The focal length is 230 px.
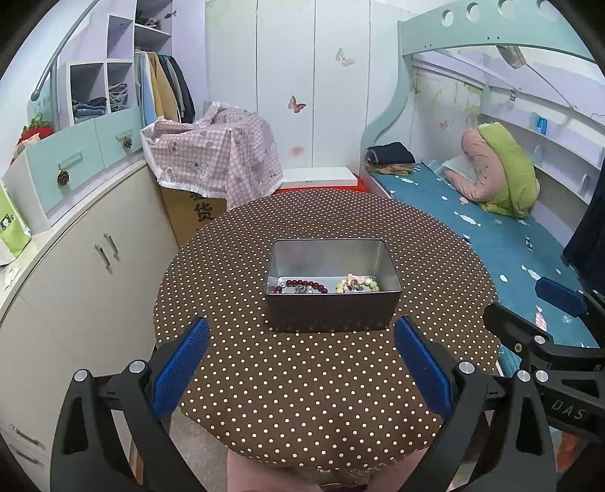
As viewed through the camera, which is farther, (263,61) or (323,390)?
(263,61)

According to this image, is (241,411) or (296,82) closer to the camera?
(241,411)

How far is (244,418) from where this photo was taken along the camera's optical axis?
186 millimetres

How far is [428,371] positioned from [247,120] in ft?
4.637

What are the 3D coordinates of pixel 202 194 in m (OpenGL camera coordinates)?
(-0.459, 0.268, -0.967)

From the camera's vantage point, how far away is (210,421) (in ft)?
0.590

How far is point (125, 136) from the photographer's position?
77.5cm

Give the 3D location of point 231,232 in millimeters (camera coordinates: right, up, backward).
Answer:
(-144, 43, -451)

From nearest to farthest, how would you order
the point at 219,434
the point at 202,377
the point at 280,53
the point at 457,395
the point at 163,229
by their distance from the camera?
the point at 457,395 < the point at 219,434 < the point at 202,377 < the point at 163,229 < the point at 280,53

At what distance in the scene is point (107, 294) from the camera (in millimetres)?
624

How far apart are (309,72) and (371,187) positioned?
96.7 cm

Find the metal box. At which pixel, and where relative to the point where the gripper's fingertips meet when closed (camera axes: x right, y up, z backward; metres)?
(332, 316), offset (0.032, -0.033, -0.118)

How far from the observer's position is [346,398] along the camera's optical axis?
0.204 meters

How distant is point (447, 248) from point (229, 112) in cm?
150.1

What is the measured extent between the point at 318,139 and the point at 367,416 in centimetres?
177.8

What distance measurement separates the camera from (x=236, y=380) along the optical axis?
0.725ft

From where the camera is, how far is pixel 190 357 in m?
0.085

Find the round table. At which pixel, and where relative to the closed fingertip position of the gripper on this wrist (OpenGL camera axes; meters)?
(321,397), offset (0.018, -0.112, -0.076)

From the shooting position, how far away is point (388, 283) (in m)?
0.278

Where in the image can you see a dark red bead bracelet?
(306, 284)
